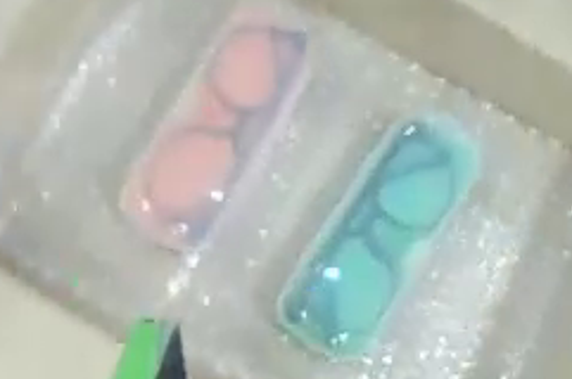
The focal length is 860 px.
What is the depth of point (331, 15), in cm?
54.2
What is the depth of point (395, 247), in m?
0.50
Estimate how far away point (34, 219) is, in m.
0.49
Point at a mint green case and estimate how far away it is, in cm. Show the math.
Pixel: (416, 178)
Endpoints: (308, 347), (452, 121)
Apparent size = sqrt((452 - 308)^2 + (347 - 121)^2) = 268 px
Physical size: about 16.3 cm
Distance = focal length * physical size / apparent size = 860 * 16.3 / 268 = 52.3 cm
